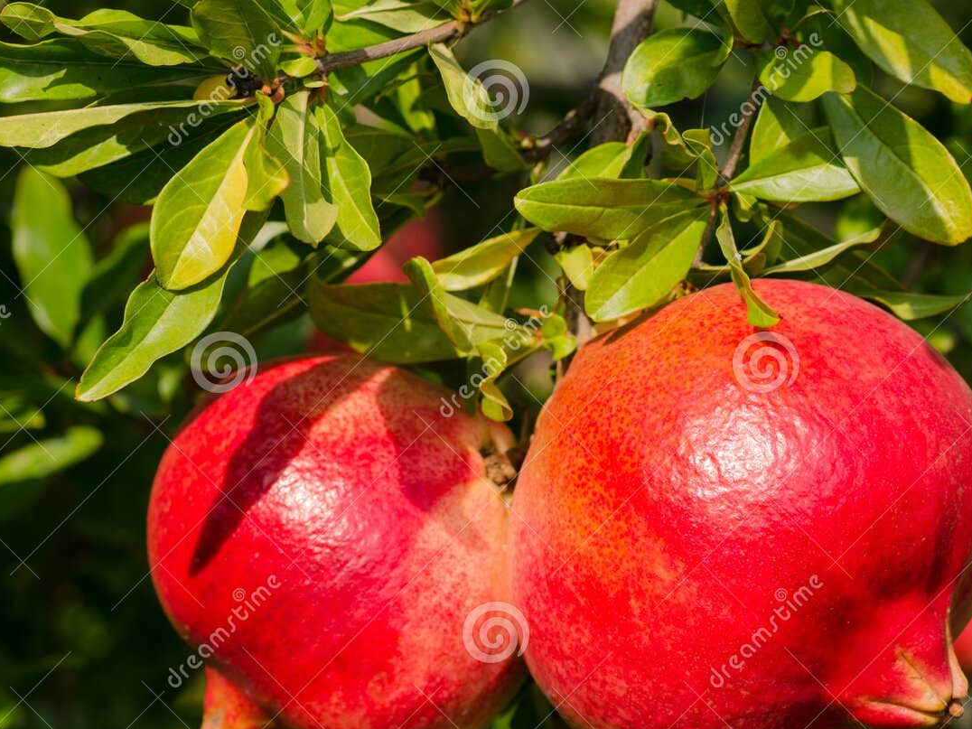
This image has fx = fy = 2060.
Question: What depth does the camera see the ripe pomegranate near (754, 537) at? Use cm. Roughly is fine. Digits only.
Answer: 36

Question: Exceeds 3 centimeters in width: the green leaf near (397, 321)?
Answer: no

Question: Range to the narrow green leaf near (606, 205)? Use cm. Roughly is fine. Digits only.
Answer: 38

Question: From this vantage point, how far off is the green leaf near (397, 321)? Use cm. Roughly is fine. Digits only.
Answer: 41

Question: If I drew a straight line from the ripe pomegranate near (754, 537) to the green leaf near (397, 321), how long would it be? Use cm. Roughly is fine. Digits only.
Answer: 9

